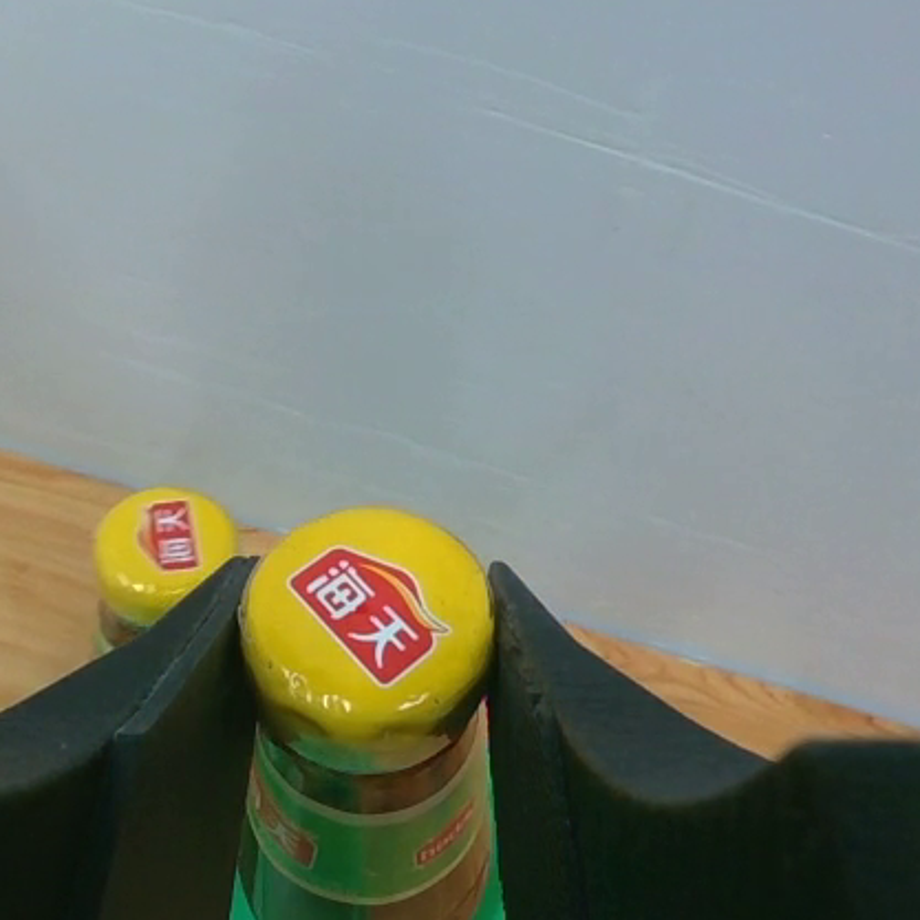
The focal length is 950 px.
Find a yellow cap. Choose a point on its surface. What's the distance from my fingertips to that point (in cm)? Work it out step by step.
Where the fingertips would meet: pixel (367, 584), depth ≈ 14.9 cm
Yellow cap: pixel (164, 532), depth ≈ 21.6 cm
Forward = object depth - fingertip depth = 21.6 - 14.9 = 6.7 cm
Right of the fingertips ≈ -4.9 cm
Down from the fingertips ≈ -0.3 cm
Distance = √(forward² + right² + down²) = √(6.7² + (-4.9)² + (-0.3)²) = 8.3 cm
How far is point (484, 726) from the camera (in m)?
0.13
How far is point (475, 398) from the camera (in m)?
0.37
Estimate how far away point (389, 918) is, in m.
0.14
